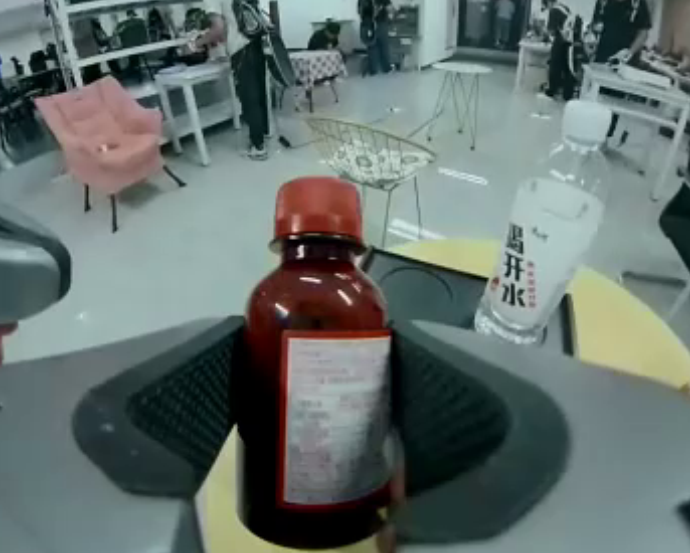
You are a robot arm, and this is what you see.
pixel <200, 175> or pixel <367, 87> farther away: pixel <367, 87>
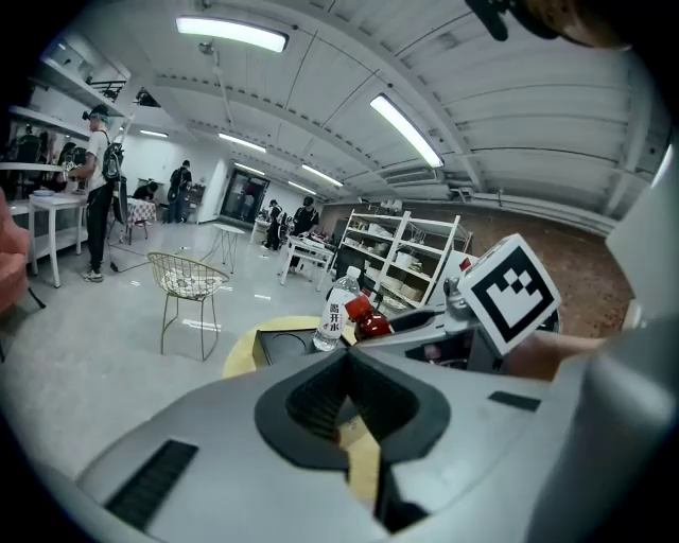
the small brown bottle located at <363, 317> or pixel <401, 308> farther away: pixel <401, 308>
